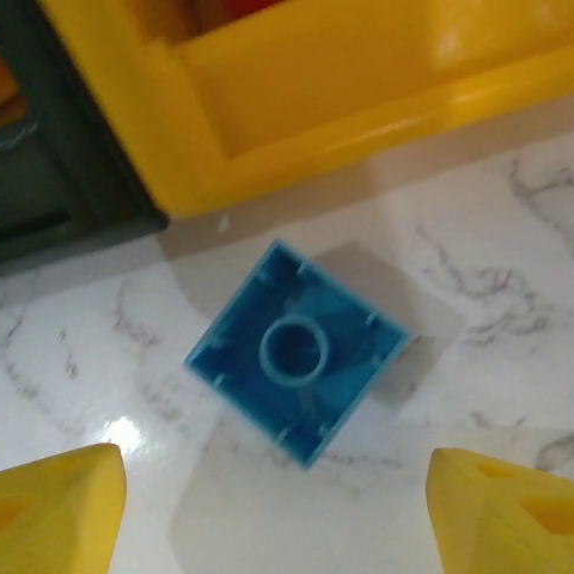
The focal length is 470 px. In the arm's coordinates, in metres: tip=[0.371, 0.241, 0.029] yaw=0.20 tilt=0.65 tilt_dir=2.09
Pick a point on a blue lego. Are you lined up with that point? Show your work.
Blue lego: pixel (298, 349)
Going straight down, the gripper lands at: (292, 459)
Offset right in the picture ≈ 0.005 m
Offset up in the picture ≈ 0.024 m
Picture right, in the arm's axes = (cos(yaw), sin(yaw)) = (cos(0.20), sin(0.20)) = (0.980, 0.199)
Picture up, in the arm's axes = (-sin(yaw), cos(yaw)) = (-0.199, 0.980)
Move = offset right × picture right + offset up × picture up = 0.005 × (0.980, 0.199) + 0.024 × (-0.199, 0.980) = (0.000, 0.025) m
New position = tip + move = (0.371, 0.241) + (0.000, 0.025) = (0.371, 0.266) m
Distance to move = √(0.000² + 0.025²) = 0.025 m
Lined up (within 0.02 m)? 0.025 ≥ 0.02, so no
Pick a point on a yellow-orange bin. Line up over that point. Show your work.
Yellow-orange bin: pixel (370, 83)
Going straight down, the gripper lands at: (292, 459)
Offset right in the picture ≈ 0.022 m
Offset up in the picture ≈ 0.066 m
Picture right, in the arm's axes = (cos(yaw), sin(yaw)) = (cos(0.20), sin(0.20)) = (0.980, 0.199)
Picture up, in the arm's axes = (-sin(yaw), cos(yaw)) = (-0.199, 0.980)
Move = offset right × picture right + offset up × picture up = 0.022 × (0.980, 0.199) + 0.066 × (-0.199, 0.980) = (0.008, 0.069) m
New position = tip + move = (0.371, 0.241) + (0.008, 0.069) = (0.379, 0.310) m
Distance to move = √(0.008² + 0.069²) = 0.069 m
Lined up to begin with (within 0.02 m)? 0.069 ≥ 0.02, so no
